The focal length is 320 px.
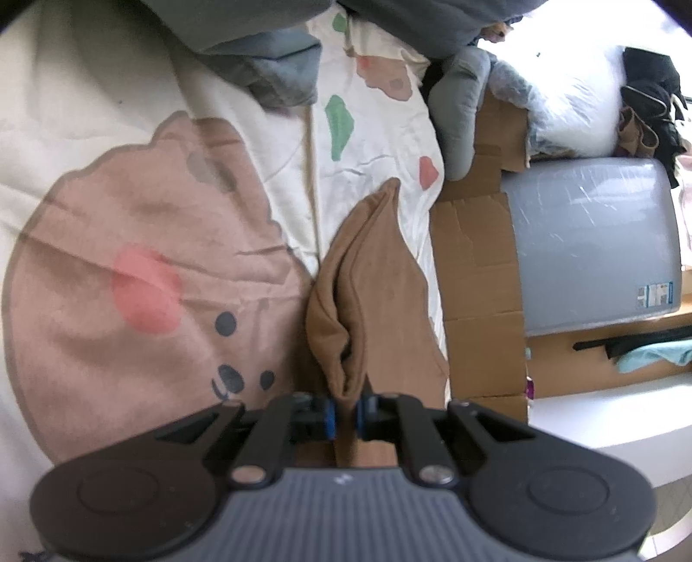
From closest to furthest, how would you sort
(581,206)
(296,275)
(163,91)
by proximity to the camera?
(163,91)
(296,275)
(581,206)

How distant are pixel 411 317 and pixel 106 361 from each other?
0.339 metres

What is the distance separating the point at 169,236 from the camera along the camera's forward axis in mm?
112

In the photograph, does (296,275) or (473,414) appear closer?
(473,414)

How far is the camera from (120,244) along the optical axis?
0.089 metres

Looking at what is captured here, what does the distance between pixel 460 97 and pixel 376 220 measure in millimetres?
376

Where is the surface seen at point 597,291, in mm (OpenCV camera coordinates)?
(664, -33, 631)

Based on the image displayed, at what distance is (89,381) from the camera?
0.073m

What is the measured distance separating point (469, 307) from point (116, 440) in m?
0.763

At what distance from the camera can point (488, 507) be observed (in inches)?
1.81

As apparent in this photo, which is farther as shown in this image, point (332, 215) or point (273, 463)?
point (332, 215)

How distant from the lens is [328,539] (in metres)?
0.041

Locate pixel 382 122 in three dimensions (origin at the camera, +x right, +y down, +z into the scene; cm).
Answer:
(5.3, -24.2, 37.4)

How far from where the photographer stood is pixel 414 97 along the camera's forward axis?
422 millimetres

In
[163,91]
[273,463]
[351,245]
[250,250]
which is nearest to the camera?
[273,463]

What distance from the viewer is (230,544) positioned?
0.038 m

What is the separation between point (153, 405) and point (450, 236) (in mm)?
761

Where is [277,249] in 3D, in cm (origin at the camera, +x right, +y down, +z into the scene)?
(-3.8, -3.2, 18.1)

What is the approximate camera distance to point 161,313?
0.104m

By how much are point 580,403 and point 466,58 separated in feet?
3.639

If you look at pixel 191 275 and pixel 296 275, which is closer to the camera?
pixel 191 275

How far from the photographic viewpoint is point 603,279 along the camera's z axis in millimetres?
617

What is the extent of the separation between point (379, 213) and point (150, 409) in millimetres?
270
